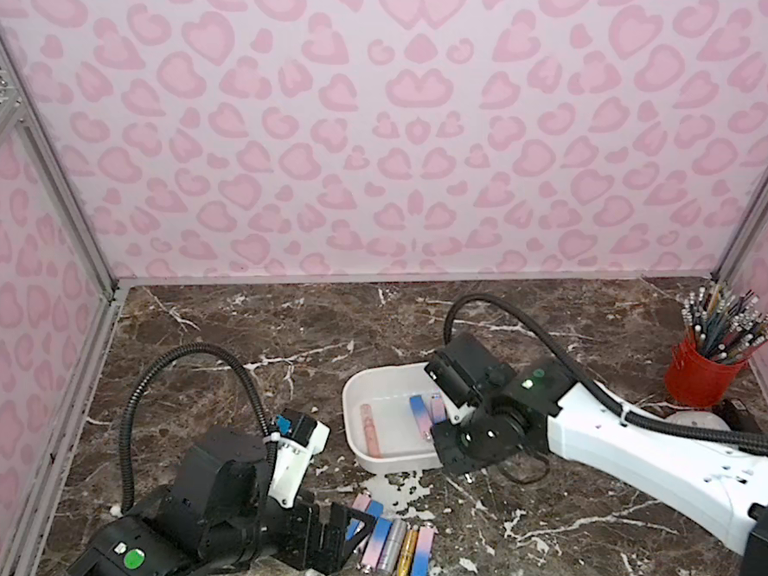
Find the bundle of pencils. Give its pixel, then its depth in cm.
(730, 326), 92.6 cm
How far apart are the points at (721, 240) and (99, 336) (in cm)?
117.9
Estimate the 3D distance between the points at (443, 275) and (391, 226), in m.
0.16
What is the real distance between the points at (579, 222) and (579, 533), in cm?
56.3
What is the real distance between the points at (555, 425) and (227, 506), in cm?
29.4
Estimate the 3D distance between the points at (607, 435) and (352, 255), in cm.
77.3
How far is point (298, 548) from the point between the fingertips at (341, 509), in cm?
10.7
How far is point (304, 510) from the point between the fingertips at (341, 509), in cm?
11.0
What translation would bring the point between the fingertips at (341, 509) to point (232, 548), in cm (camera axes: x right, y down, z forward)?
-8.8, -0.4, -14.4
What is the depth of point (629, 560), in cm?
89.2
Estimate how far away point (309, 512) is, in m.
0.62
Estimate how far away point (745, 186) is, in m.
1.13
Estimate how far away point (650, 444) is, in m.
0.53
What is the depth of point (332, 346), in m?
1.14
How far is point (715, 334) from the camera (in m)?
0.99
